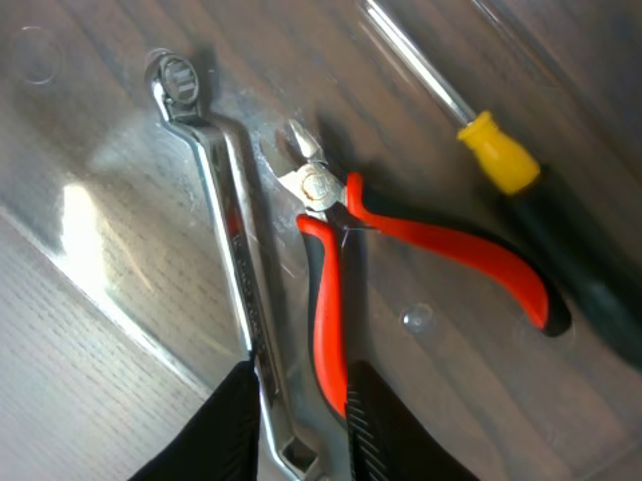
find the forward offset of the wrench located at (228, 229) from the fingertips along the gripper's pointing direction
Round it. Tell me briefly. Answer: Estimated 0.06 metres.
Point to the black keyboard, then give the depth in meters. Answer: This photo doesn't show any black keyboard.
How far should the hand move laterally to line up with the screwdriver located at (573, 289)? Round it. Tell me briefly. Answer: Something like 0.08 metres right.
